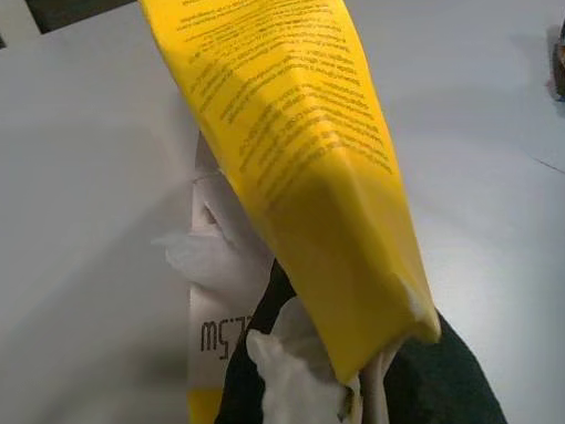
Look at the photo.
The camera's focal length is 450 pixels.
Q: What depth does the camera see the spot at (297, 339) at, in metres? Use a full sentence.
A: Judging by eye, the spot at (297, 339) is 0.066 m from the camera.
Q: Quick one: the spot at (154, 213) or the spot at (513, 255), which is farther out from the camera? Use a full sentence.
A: Between the spot at (513, 255) and the spot at (154, 213), the greater distance from the camera belongs to the spot at (154, 213).
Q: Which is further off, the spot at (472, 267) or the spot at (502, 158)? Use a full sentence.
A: Measured from the camera, the farther of the spot at (472, 267) and the spot at (502, 158) is the spot at (502, 158).
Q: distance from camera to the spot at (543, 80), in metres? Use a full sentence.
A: The spot at (543, 80) lies at roughly 0.266 m from the camera.
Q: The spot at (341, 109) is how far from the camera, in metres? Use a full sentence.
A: From the lens, the spot at (341, 109) is about 0.077 m away.
